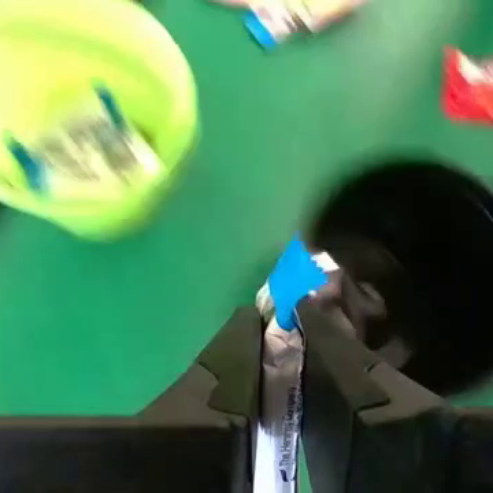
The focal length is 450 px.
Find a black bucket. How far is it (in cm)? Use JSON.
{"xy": [415, 226], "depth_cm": 32.2}
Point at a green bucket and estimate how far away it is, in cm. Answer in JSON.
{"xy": [17, 56], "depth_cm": 29.2}
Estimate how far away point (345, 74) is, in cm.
41.7
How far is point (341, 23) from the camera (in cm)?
43.1
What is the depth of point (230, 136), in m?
0.388
